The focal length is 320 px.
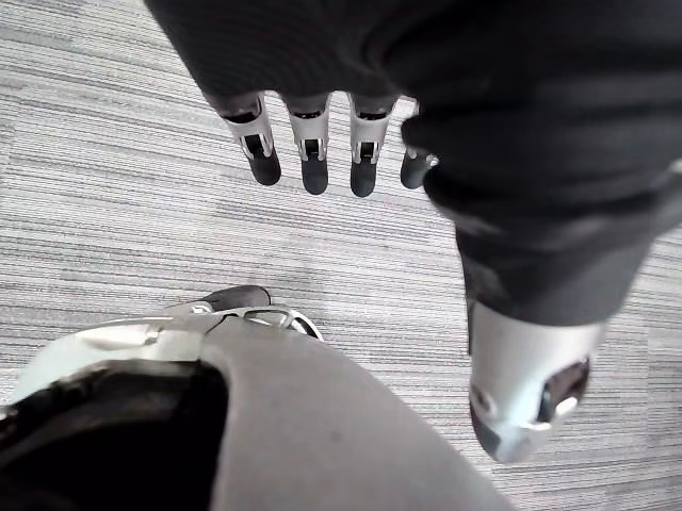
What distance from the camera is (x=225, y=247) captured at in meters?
0.600

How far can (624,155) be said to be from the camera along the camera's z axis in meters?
0.049

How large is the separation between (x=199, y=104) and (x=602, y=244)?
710 mm

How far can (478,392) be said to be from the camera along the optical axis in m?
0.090

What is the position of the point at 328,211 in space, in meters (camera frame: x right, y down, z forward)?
(-0.043, -0.105, 0.625)

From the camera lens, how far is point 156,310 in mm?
568

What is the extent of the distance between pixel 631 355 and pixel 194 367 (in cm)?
98.6

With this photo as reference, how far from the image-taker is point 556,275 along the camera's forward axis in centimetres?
6.1

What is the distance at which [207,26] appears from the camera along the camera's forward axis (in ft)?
0.228

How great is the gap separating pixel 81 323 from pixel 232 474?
2.055 ft

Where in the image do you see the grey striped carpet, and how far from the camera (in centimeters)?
(129,192), 57.3 centimeters

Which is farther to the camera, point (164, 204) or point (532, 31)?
point (164, 204)

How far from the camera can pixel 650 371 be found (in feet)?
2.545

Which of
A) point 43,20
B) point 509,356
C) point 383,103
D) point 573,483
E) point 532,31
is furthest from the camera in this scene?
point 573,483

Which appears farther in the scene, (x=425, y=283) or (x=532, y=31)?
(x=425, y=283)

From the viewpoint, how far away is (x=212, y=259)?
0.595 m

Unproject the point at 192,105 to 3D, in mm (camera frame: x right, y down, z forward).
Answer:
(-298, -300, 607)

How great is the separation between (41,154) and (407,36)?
0.745m
